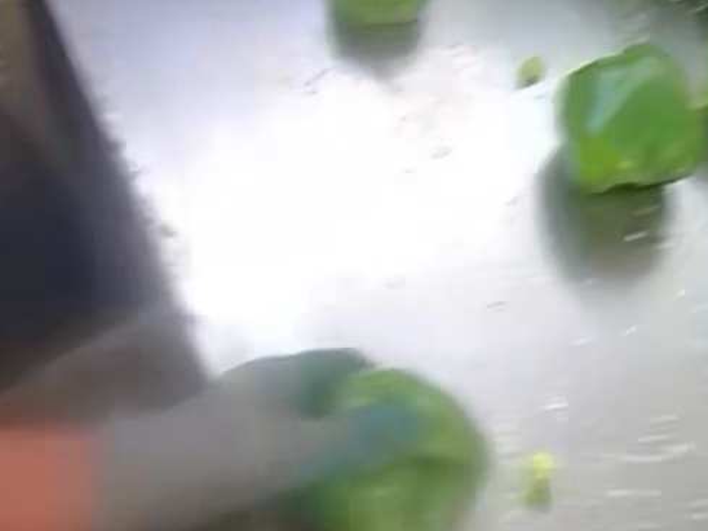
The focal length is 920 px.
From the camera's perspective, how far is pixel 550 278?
0.660m

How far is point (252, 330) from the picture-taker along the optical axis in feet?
2.088

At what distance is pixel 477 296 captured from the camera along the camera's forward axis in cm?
64.7

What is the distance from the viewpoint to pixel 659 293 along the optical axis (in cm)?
65.5

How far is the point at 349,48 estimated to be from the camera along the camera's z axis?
78.0cm

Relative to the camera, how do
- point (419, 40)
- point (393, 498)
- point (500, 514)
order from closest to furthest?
point (393, 498)
point (500, 514)
point (419, 40)

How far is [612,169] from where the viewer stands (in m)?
0.658

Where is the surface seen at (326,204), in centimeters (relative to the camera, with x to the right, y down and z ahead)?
(-2.1, -4.6, 69.4)

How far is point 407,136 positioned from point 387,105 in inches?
1.31

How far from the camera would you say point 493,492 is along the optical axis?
21.97 inches

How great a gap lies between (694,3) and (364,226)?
395mm

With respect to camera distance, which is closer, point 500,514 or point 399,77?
point 500,514

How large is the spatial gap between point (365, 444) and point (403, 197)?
0.279 meters

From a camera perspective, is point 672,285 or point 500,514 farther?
point 672,285

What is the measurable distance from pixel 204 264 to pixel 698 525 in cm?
36.2

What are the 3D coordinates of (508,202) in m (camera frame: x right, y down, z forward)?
(0.114, -0.047, 0.691)

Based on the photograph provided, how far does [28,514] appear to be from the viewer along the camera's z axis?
42.0 cm

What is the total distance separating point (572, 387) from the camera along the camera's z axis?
60.9 centimetres

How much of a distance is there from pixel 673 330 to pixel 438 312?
0.520 ft

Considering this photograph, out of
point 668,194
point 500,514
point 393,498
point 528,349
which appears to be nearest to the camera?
point 393,498

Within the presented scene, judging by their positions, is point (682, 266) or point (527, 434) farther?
point (682, 266)

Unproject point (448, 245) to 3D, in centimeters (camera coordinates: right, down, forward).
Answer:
(6.8, -1.5, 67.3)

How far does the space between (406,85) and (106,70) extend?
0.816 ft
